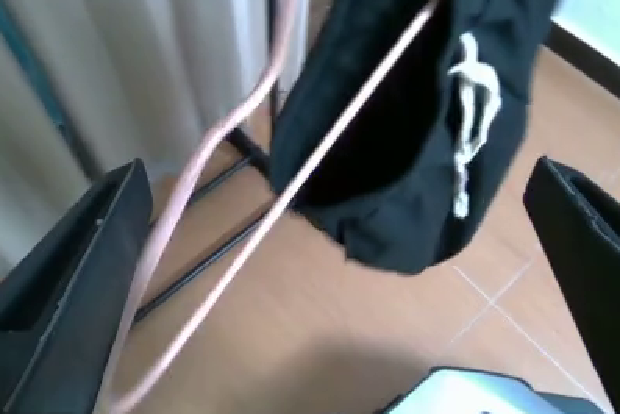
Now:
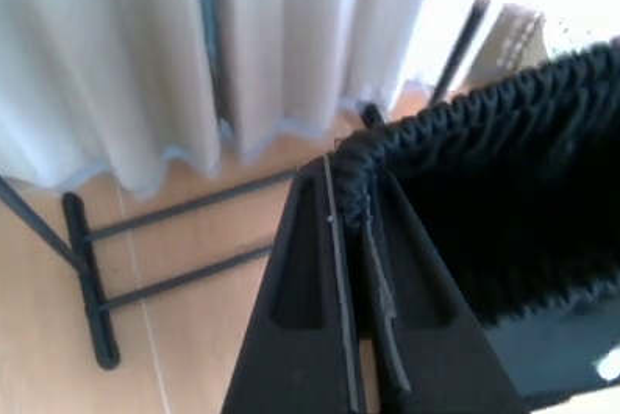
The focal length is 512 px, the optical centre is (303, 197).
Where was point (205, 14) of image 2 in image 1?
[41, 95]
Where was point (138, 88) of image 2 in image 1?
[3, 182]
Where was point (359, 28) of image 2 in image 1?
[193, 63]
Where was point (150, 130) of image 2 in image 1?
[31, 217]
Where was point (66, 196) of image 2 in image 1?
out of view
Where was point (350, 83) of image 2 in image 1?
[206, 113]
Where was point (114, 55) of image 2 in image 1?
out of view
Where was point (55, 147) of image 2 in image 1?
out of view
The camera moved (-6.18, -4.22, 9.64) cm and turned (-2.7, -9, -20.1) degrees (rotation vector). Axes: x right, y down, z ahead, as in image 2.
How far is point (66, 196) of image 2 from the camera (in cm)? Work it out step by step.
In image 1: out of view, so can't triangulate
Depth by eye ≈ 116.2 cm
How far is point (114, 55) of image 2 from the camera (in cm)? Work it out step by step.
In image 1: out of view, so can't triangulate
Depth by eye ≈ 87.7 cm
